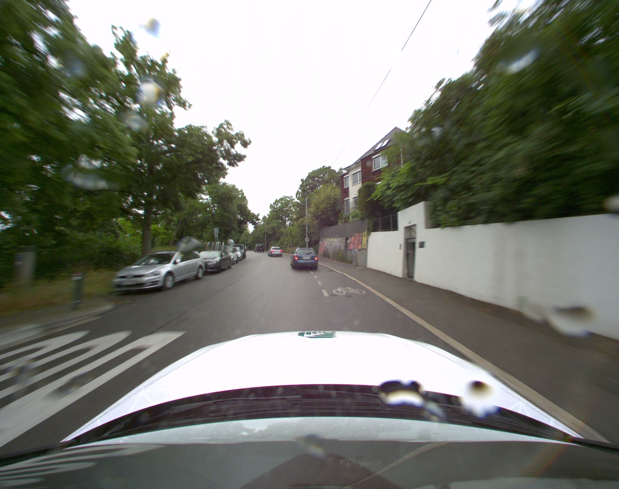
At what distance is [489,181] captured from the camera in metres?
5.12

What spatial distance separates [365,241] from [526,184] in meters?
10.9

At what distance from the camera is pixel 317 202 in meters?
31.5

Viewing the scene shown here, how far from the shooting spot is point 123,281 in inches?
311

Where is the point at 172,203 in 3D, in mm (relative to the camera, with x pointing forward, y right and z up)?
(13657, -8320, 2308)

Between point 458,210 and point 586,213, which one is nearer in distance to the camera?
point 586,213

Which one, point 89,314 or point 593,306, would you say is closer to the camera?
point 593,306

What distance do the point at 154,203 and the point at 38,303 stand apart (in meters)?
6.59

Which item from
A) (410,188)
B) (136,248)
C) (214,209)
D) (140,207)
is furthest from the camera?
(214,209)

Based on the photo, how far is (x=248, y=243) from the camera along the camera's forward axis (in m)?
77.5

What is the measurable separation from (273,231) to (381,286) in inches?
2203

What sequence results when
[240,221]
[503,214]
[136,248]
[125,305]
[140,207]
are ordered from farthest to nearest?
[240,221] > [136,248] > [140,207] > [125,305] > [503,214]

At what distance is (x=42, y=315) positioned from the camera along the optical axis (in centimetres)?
524

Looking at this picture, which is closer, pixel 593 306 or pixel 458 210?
pixel 593 306

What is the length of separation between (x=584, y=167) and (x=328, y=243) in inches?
910

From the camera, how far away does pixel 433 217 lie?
28.1ft

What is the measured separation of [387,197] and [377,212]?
1.14 m

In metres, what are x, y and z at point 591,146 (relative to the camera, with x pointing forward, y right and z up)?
(3.46, 4.15, 1.43)

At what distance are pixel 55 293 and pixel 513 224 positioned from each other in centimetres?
1216

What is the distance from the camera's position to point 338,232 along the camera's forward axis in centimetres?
2285

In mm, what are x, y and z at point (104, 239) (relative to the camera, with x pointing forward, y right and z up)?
(16132, -14602, 266)

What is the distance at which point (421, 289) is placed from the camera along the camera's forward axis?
7.55 m

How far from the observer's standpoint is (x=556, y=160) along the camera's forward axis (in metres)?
4.25
